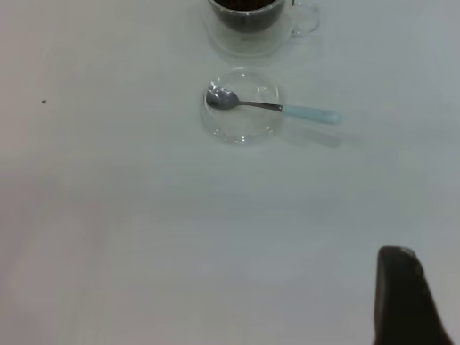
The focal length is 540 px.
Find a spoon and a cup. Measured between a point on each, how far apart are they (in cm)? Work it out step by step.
Spoon: pixel (220, 99), depth ≈ 54.9 cm
Cup: pixel (246, 33), depth ≈ 56.3 cm
Offset across the image ≈ 7.4 cm
Depth offset = 56.3 - 54.9 = 1.4 cm
Distance = √(offset across the image² + depth offset²) = √(7.4² + 1.4²) = 7.5 cm
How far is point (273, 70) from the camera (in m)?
0.572
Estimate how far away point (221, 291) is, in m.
0.460
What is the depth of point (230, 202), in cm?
49.9
